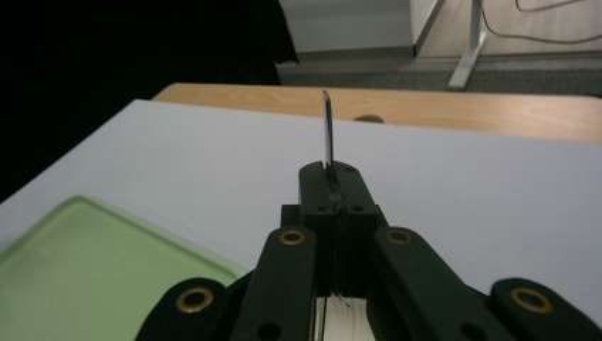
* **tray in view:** Y
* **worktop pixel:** (462,178)
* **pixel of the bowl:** No bowl in this image
